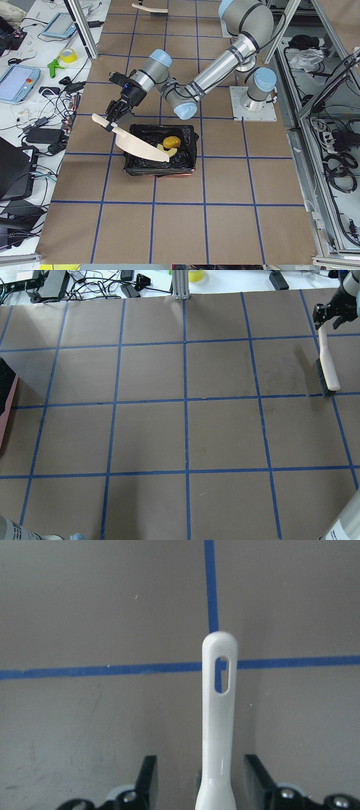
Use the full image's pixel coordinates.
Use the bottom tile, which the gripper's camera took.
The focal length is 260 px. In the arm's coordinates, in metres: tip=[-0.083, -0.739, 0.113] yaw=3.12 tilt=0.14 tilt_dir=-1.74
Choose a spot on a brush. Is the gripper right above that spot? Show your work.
Brush: pixel (219, 719)
Spot straight below the gripper: (191, 735)
Error right in the image ≈ 0.020 m
Error up in the image ≈ 0.024 m
Image right, in the arm's axes = (cos(yaw), sin(yaw)) = (cos(3.12), sin(3.12)) = (-1.000, 0.022)
Image up, in the arm's axes = (-sin(yaw), cos(yaw)) = (-0.022, -1.000)
Move = error right · image right + error up · image up = 0.020 · (-1.000, 0.022) + 0.024 · (-0.022, -1.000) = (-0.021, -0.024) m
New position = tip + move = (-0.083, -0.739) + (-0.021, -0.024) = (-0.104, -0.763) m
Distance to move = √((-0.021)² + (-0.024)²) = 0.032 m
Lined up (within 0.02 m)? 0.032 ≥ 0.02, so no
